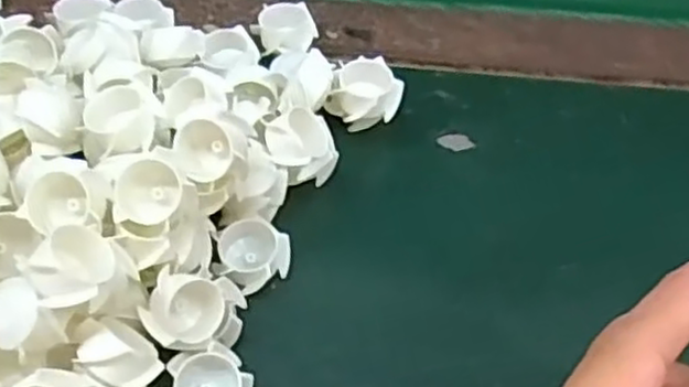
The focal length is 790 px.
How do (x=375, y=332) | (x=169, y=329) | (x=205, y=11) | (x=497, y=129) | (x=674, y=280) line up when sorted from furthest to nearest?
(x=205, y=11) → (x=497, y=129) → (x=375, y=332) → (x=169, y=329) → (x=674, y=280)

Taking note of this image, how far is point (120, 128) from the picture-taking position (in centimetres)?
31.3

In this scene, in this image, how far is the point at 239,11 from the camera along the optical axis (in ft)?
1.39

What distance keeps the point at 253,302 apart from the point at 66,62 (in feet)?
0.46

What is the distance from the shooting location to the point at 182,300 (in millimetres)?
310

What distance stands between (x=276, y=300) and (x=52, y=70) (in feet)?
0.47

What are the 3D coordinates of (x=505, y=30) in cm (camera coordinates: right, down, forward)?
(8.6, -8.7, 41.7)

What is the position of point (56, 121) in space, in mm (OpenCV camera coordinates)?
(-115, -29, 318)

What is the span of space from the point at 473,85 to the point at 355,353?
0.491 ft

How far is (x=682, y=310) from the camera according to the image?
0.19 meters

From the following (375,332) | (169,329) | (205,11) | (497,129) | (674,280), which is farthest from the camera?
(205,11)

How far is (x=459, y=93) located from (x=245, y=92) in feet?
0.35

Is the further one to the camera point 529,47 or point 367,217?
point 529,47

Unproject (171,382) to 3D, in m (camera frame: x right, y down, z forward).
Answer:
(-0.064, 0.070, 0.295)

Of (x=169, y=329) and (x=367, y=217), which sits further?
(x=367, y=217)

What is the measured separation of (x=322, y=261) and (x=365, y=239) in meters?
0.02

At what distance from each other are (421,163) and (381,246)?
0.155 ft

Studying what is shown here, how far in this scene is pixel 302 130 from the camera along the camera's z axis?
1.139 ft

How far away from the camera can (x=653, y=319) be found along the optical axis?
19.0cm

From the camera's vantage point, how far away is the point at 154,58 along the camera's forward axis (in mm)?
371

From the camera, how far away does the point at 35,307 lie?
0.876ft

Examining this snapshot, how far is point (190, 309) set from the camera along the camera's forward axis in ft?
1.02

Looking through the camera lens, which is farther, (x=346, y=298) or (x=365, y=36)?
(x=365, y=36)
